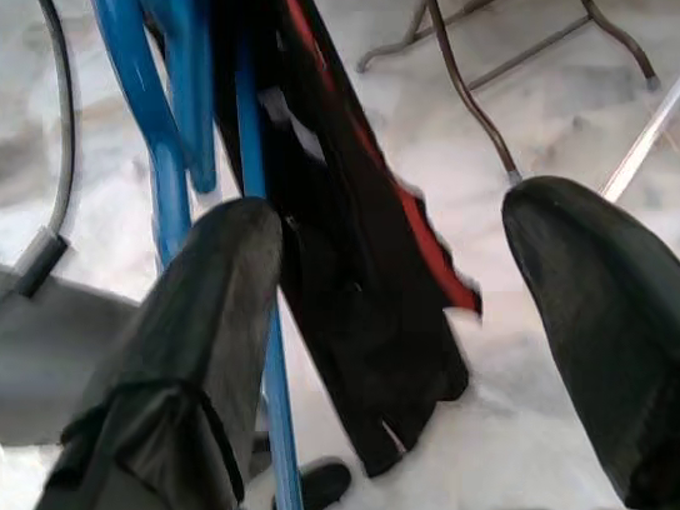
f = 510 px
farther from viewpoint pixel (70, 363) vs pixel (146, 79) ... pixel (70, 363)
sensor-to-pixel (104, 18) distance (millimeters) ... 148
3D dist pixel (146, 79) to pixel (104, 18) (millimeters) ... 19
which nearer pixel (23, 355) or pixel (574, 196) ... pixel (574, 196)
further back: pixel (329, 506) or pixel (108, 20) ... pixel (329, 506)
